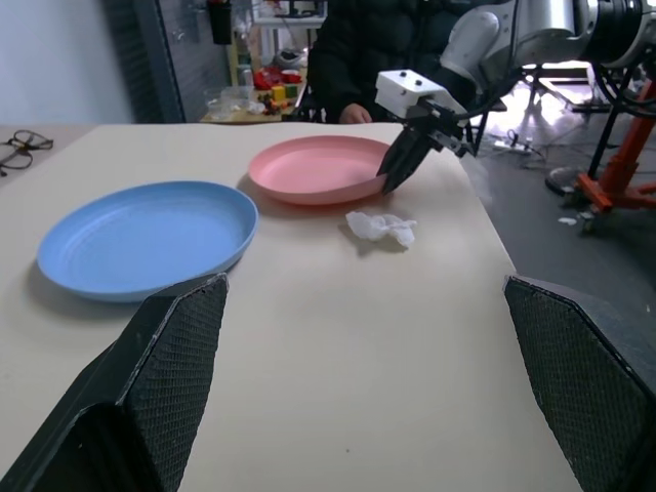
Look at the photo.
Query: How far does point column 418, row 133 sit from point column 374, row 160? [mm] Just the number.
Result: 131
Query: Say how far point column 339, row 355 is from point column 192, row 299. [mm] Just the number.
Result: 196
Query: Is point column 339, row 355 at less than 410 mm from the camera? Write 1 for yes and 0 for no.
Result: 1
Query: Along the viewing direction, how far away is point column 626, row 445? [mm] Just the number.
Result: 61
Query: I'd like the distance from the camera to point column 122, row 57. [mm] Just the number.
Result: 1094
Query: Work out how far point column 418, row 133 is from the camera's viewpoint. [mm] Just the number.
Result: 387
